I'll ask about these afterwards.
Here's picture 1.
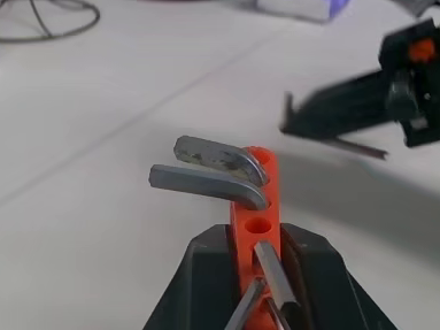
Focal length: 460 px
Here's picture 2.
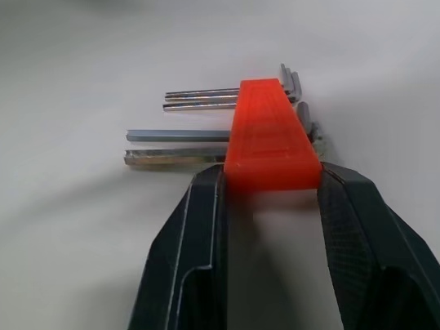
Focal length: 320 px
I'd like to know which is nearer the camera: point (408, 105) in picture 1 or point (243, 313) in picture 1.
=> Point (243, 313) in picture 1.
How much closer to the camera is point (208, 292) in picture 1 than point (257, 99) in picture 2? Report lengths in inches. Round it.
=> 2 in.
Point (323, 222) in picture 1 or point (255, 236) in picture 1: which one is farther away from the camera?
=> Point (323, 222) in picture 1.
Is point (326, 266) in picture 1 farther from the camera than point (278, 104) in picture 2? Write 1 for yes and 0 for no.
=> 0
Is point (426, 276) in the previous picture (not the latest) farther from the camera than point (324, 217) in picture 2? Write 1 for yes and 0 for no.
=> 1
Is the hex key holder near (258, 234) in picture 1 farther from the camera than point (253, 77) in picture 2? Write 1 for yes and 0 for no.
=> 0
